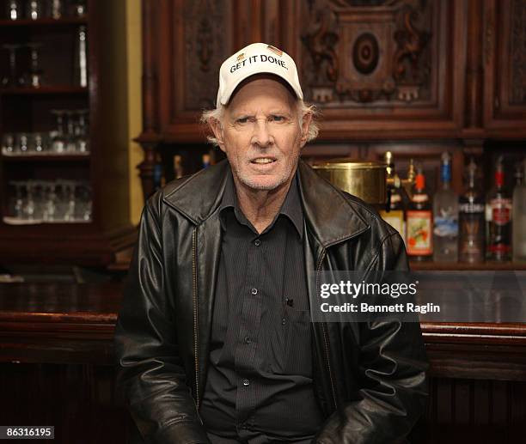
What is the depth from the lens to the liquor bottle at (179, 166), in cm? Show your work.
Edge pixels: (176, 154), (179, 178)
Actual span parallel to the image plane ≈ 10.7 cm
Apparent span = √((179 - 176)² + (178 - 154)²) = 24 px
Focal length ≈ 750 px
Depth = focal length · actual span / apparent span = 750 · 10.7 / 24 = 334.4 cm
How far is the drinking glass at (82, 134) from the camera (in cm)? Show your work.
Edge pixels: (81, 110), (81, 152)
Actual span parallel to the image plane ≈ 18.8 cm
Apparent span = 152 - 110 = 42 px
Depth = focal length · actual span / apparent span = 750 · 18.8 / 42 = 335.7 cm
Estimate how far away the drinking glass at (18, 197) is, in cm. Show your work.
Edge pixels: (17, 181), (16, 218)
Actual span parallel to the image plane ≈ 17.1 cm
Apparent span = √((17 - 16)² + (218 - 181)²) = 37 px
Depth = focal length · actual span / apparent span = 750 · 17.1 / 37 = 346.6 cm
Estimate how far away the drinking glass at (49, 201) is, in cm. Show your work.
Edge pixels: (52, 181), (47, 222)
Actual span parallel to the image plane ≈ 18.2 cm
Apparent span = √((52 - 47)² + (222 - 181)²) = 41 px
Depth = focal length · actual span / apparent span = 750 · 18.2 / 41 = 332.9 cm
